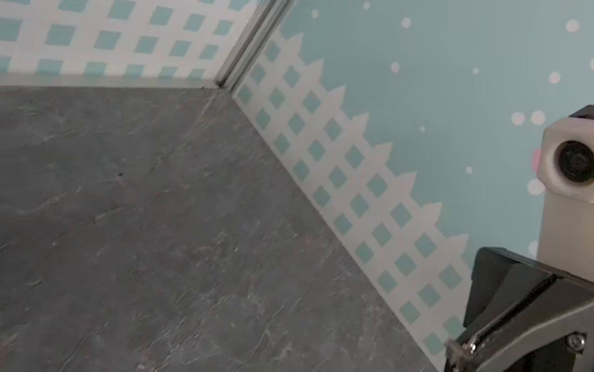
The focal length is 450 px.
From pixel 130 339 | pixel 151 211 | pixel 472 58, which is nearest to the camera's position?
pixel 130 339

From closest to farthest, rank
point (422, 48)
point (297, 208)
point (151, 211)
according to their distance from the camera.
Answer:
point (151, 211)
point (422, 48)
point (297, 208)

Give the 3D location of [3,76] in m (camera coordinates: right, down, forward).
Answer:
(-0.339, -0.124, 0.599)

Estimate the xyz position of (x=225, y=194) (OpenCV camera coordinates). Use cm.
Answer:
(-9.2, 0.9, 66.0)

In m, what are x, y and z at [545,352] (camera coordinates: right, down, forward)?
(0.114, 0.071, 0.193)

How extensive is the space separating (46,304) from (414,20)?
0.557 metres

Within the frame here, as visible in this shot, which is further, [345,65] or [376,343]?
[345,65]

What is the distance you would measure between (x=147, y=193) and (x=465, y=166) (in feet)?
1.422

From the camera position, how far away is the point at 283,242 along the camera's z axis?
664 mm

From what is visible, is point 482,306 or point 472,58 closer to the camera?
point 482,306

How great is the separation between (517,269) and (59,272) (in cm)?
41.2

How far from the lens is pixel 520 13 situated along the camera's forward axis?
56.6 centimetres

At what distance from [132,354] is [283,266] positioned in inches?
8.91

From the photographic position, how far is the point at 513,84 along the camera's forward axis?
0.586 m

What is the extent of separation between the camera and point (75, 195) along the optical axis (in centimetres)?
53.0

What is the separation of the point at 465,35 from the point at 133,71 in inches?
19.84

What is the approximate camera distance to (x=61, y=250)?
482 millimetres

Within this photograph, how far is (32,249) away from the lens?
0.468m

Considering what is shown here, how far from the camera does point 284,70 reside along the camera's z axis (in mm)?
818

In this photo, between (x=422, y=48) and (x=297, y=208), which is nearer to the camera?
(x=422, y=48)

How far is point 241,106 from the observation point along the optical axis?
34.99 inches

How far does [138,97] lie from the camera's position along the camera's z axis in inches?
26.98

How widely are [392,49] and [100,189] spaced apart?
0.440 metres
